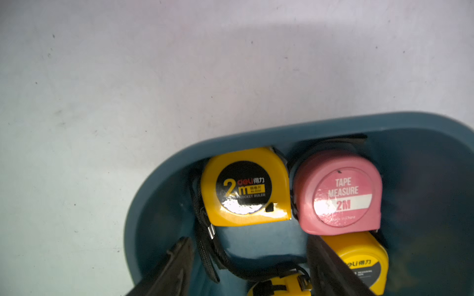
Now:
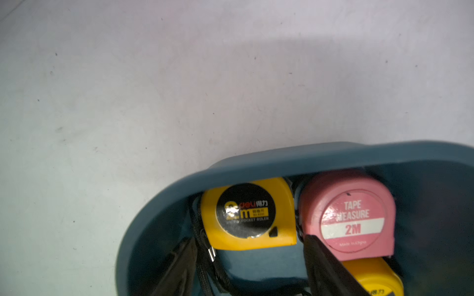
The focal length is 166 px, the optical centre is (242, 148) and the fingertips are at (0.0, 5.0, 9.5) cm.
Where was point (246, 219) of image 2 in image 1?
[244, 196]
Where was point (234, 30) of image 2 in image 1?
[232, 15]
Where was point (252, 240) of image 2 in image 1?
[250, 216]
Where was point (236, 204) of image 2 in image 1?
[235, 182]
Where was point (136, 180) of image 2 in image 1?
[136, 163]
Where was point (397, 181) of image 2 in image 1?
[384, 159]
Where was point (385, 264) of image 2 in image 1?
[372, 237]
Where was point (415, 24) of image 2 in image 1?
[403, 11]
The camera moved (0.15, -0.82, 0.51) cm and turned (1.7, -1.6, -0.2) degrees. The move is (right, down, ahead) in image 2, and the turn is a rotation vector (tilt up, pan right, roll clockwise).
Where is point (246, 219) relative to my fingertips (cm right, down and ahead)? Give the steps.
Same point in image 1: (244, 196)
Lens distortion: small
Corrected for the turn = (244, 196) rotated by (-1.7, 1.6, 0.2) degrees = (249, 201)
Parallax in y = 201 - 219 = -18 px
Pixels from centre = 201 - 148 = 53 px
Depth = (focal length * move down - pixels from centre * move ahead) / parallax = (166 * (-0.82) - 53 * 0.51) / (-18) = (-136.12 - 27.03) / (-18) = -163.15 / (-18) = 9.1 cm
Right of the camera: about 0.2 cm
Down from the camera: about 3.7 cm
From the fingertips = (right, down, depth) - fingertips = (0.2, 3.7, 9.1) - (0.0, 5.0, 9.5) = (0.2, -1.3, -0.4) cm
Between the fingers? maybe
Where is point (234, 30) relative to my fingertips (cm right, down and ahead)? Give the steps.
Same point in image 1: (232, 15)
Lens distortion: small
Corrected for the turn = (232, 15) rotated by (-1.7, 1.6, 0.2) degrees = (237, 23)
Parallax in y = 23 - 30 = -7 px, too small to triangulate
Depth by eye: about 10.0 cm
Right of the camera: about -0.5 cm
Down from the camera: about -6.6 cm
From the fingertips = (right, down, depth) - fingertips = (-0.5, -6.6, 10.0) - (0.0, 5.0, 9.5) = (-0.5, -11.6, 0.5) cm
Between the fingers? no
